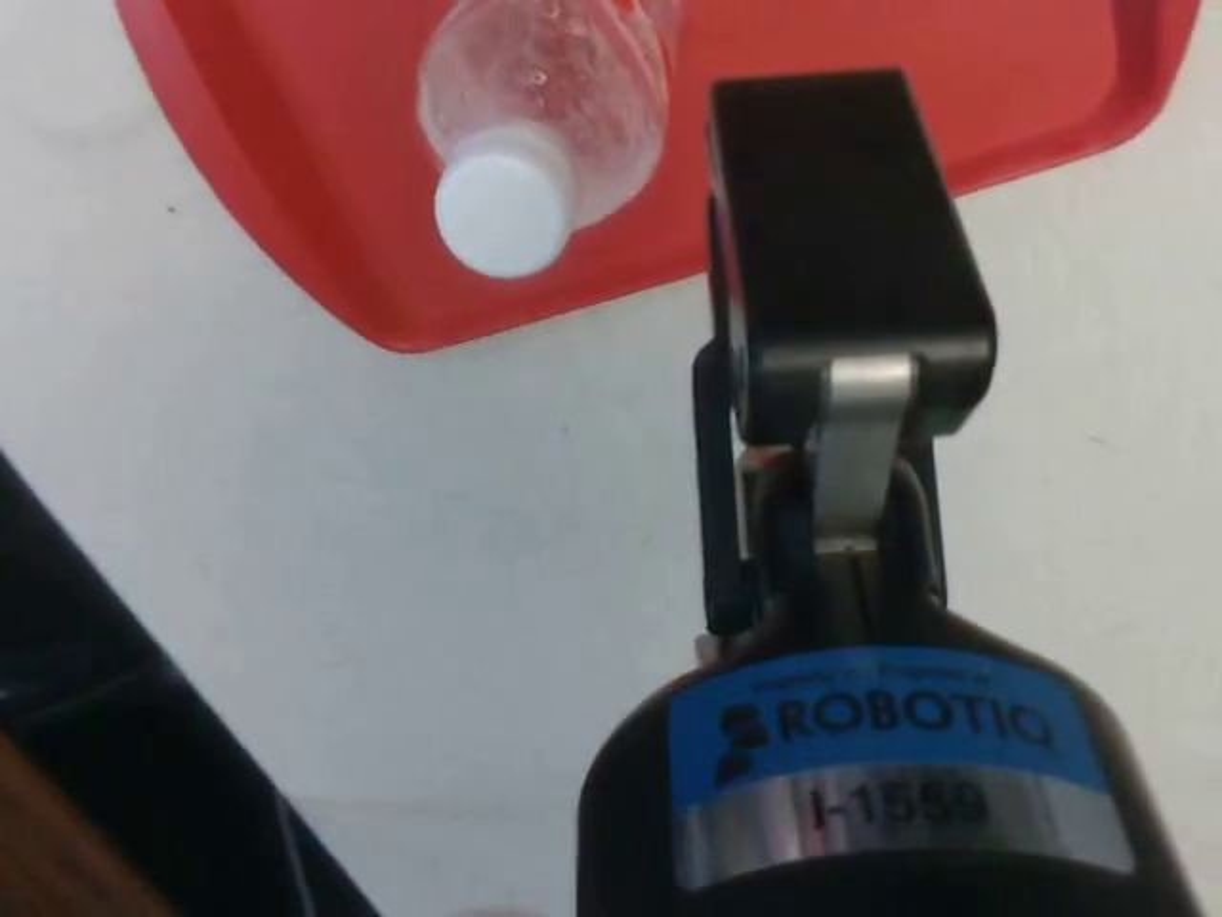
### will need to grip the cap, how wide is it
3.1 centimetres

### Let me know the depth of the cap.
26.0 centimetres

